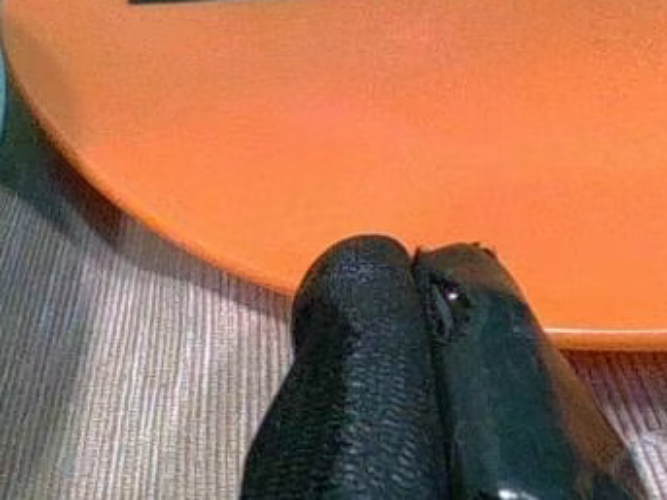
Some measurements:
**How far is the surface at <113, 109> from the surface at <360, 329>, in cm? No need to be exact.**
Estimated: 9 cm.

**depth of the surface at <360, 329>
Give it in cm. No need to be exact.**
7 cm or so.

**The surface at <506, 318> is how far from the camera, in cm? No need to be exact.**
Depth: 7 cm.

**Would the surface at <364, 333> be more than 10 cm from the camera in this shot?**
no

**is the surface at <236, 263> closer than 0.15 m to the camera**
yes

